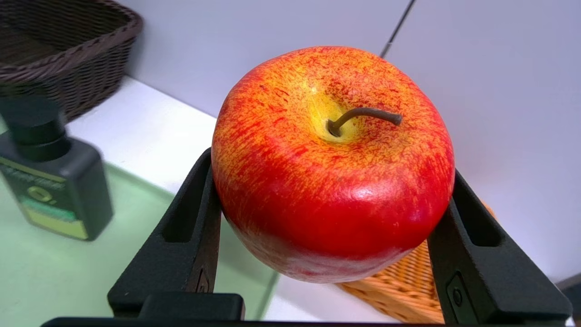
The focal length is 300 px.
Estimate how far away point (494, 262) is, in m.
0.071
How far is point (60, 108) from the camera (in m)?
0.202
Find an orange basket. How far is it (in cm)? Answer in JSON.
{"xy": [400, 291], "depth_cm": 25.1}
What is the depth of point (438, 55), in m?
0.318
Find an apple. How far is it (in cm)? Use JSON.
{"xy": [332, 164], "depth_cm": 7.2}
